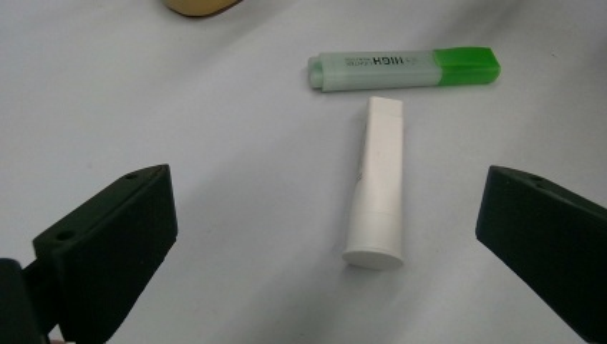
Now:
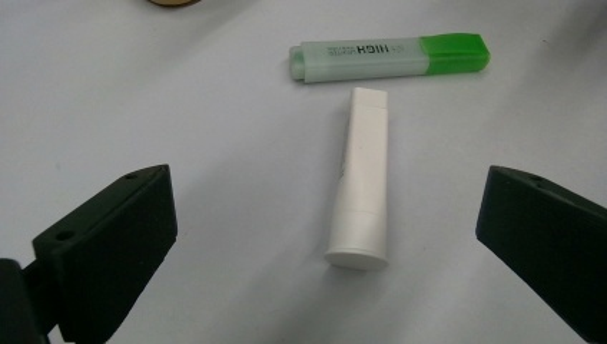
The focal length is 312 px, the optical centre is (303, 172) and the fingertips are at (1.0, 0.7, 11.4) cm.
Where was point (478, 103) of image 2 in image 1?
[489, 114]
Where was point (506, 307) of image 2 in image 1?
[515, 308]
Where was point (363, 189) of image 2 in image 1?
[380, 192]
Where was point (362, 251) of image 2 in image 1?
[380, 250]
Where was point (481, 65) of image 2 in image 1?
[492, 77]
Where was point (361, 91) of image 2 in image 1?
[377, 100]
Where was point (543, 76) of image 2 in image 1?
[551, 89]
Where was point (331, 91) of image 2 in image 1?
[348, 99]
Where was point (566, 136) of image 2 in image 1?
[573, 147]
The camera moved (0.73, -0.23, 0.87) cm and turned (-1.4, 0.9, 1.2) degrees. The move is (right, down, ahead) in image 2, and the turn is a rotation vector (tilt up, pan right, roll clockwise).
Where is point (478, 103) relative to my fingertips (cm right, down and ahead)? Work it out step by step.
Same point in image 1: (489, 114)
Lens distortion: small
Without the rotation = (489, 114) rotated by (1.4, -0.9, -1.2) degrees = (482, 103)
Parallax in x = 482 - 478 = 4 px, too small to triangulate
Depth ≈ 18.8 cm
Right of the camera ≈ 10.7 cm
Down from the camera ≈ -4.2 cm
Offset = (right, down, depth) - fingertips = (10.7, -4.2, 18.8) - (1.0, 0.7, 11.4) = (9.7, -4.9, 7.4) cm
Between the fingers? no
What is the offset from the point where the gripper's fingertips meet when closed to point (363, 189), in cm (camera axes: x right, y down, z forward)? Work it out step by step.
Same point in image 1: (380, 192)
Lens distortion: small
Without the rotation = (380, 192) rotated by (1.4, -0.9, -1.2) degrees = (375, 183)
Parallax in x = 375 - 363 = 12 px
Pixels from centre = 375 - 303 = 72 px
Depth = (focal length · move right - pixels from centre · move ahead) / parallax = (312 · 0.73 - 72 · 0.87) / 12 = (227.76 - 62.64) / 12 = 165.12 / 12 = 13.8 cm
Right of the camera = (x - centre x) · depth / focal length = (363 - 303) · 13.8 / 312 = 2.7 cm
Down from the camera = (y - centre y) · depth / focal length = (189 - 172) · 13.8 / 312 = 0.8 cm
Offset = (right, down, depth) - fingertips = (2.7, 0.8, 13.8) - (1.0, 0.7, 11.4) = (1.7, 0.1, 2.4) cm
Between the fingers? no
